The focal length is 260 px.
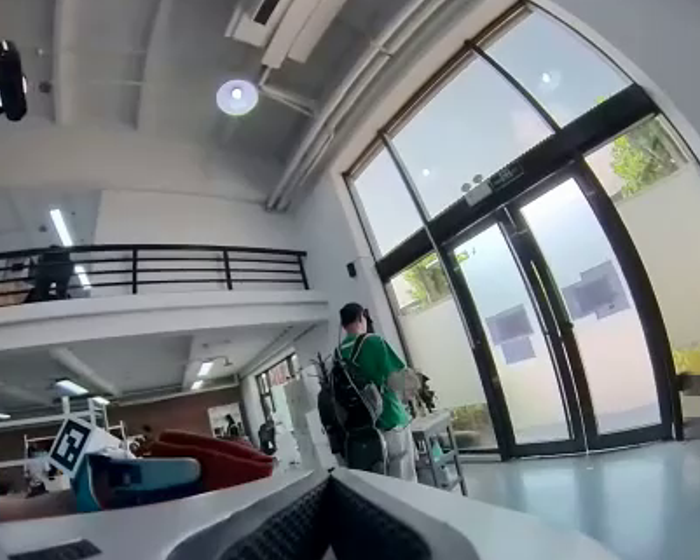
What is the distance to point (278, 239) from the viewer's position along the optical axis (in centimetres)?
443.0

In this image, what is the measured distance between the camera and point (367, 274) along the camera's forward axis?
3435 mm

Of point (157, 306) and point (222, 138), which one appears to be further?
point (222, 138)

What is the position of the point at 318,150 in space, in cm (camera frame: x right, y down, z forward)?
(-43.6, -190.8, 382.7)

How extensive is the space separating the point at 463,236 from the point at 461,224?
12.9 cm

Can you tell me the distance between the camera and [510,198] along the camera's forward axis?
2.34 metres

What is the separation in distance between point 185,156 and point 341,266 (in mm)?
3274

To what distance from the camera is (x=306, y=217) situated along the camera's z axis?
4.53 metres

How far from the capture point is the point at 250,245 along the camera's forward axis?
13.222 feet

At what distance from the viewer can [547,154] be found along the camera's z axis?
206.1 centimetres

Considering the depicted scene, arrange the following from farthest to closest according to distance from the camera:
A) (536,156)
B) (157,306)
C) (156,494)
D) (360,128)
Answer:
(360,128) > (157,306) > (536,156) > (156,494)

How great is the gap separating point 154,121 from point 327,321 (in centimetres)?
431.1

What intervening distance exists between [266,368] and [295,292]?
9.499 ft

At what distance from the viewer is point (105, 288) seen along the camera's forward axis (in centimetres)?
250.9

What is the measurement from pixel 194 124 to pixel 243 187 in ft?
4.45

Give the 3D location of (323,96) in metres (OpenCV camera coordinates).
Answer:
(-0.351, -2.772, 3.739)

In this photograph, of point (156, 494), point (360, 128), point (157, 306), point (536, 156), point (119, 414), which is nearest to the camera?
point (156, 494)

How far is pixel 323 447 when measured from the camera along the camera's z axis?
320.5 cm

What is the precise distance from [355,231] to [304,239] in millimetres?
1199

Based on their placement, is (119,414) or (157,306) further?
(119,414)

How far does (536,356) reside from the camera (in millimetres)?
2067

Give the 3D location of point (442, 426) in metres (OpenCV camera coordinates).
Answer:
(0.758, 1.130, 1.828)

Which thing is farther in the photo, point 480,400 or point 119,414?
point 119,414
